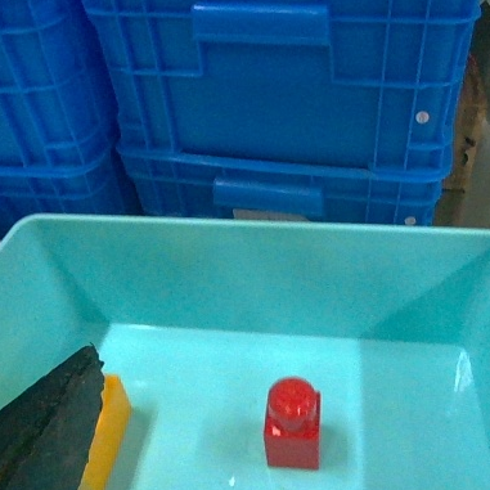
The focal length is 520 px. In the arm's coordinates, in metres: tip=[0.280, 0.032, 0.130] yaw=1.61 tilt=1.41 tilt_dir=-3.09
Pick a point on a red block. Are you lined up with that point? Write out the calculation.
Red block: at (292, 422)
Going straight down, the gripper lands: below the picture
Error right in the picture: about -0.008 m
Error up in the picture: about 0.090 m
Picture right, in the arm's axes = (cos(yaw), sin(yaw)) = (cos(1.61), sin(1.61)) = (-0.039, 0.999)
Picture up, in the arm's axes = (-sin(yaw), cos(yaw)) = (-0.999, -0.039)
Move = error right * picture right + error up * picture up = -0.008 * (-0.039, 0.999) + 0.090 * (-0.999, -0.039) = (-0.090, -0.012) m
Target = tip + move = (0.280, 0.032) + (-0.090, -0.012) = (0.190, 0.020) m
Length of the move = sqrt((-0.090)^2 + (-0.012)^2) = 0.091 m
Lined up (within 0.02 m)? 0.091 >= 0.02, so no
